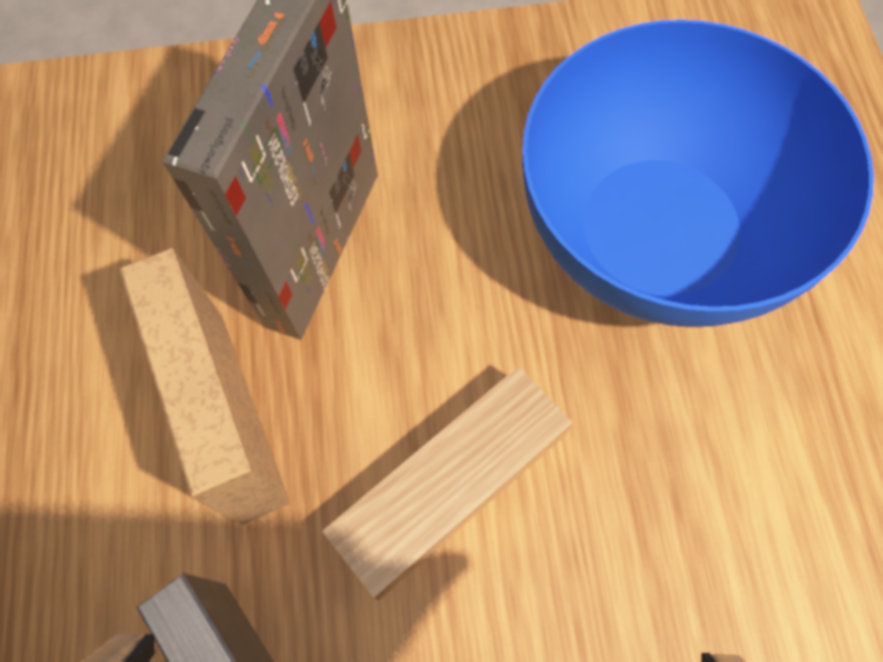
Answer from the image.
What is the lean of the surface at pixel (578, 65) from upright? 5 deg.
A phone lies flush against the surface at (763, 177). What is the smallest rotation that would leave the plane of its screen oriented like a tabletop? 47 deg.
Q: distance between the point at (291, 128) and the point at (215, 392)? 71 millimeters.
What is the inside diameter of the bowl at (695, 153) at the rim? 100 millimeters.
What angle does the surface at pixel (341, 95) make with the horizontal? 90 deg.
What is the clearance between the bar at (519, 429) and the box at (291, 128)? 58 millimeters.
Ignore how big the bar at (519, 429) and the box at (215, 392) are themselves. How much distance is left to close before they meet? 16 millimeters.
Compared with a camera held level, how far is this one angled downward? 68 deg.
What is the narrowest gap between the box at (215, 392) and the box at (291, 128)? 12 millimeters.
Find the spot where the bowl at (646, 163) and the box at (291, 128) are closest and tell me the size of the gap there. 52 millimeters.
